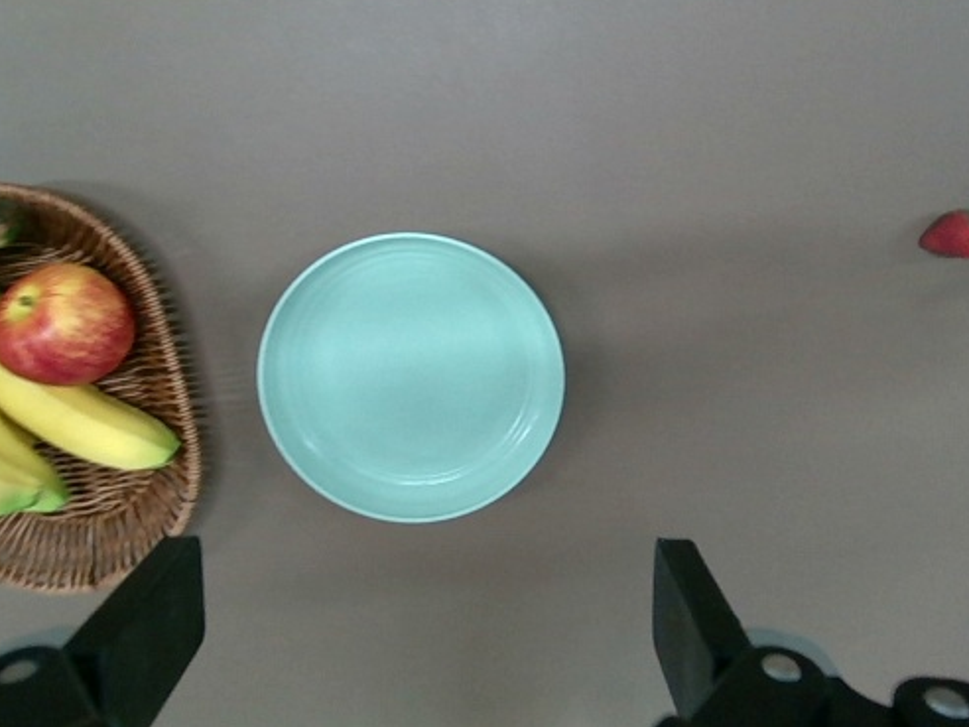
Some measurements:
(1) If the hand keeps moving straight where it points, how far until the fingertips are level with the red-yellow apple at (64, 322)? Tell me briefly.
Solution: Approximately 0.279 metres.
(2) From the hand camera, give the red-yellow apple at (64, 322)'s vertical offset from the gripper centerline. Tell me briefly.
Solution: Around 0.006 metres up, I think.
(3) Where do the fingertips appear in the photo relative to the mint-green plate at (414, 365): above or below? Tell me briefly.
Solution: In the photo, the fingertips are below the mint-green plate at (414, 365).
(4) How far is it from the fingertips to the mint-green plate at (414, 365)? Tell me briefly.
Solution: The mint-green plate at (414, 365) is 0.354 metres away.
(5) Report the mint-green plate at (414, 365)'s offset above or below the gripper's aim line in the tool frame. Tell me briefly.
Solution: Shift 0.035 metres down.
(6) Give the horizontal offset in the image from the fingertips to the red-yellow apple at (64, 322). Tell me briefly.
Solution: 0.232 metres left or so.
